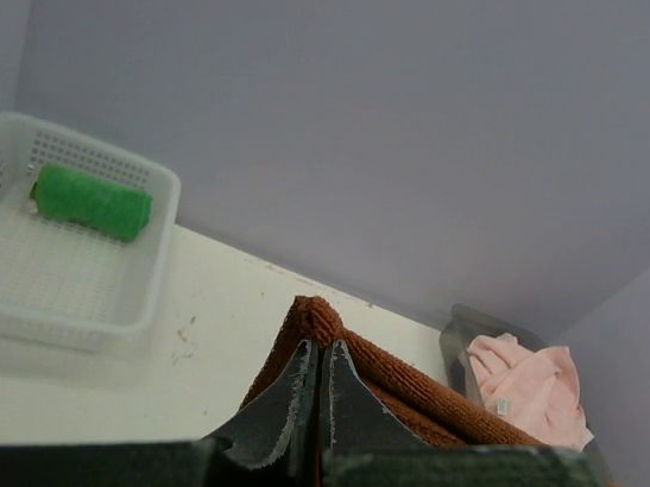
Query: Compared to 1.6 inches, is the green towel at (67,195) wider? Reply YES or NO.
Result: YES
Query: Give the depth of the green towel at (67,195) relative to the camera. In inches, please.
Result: 26.4 inches
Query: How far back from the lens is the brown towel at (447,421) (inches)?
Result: 5.9 inches
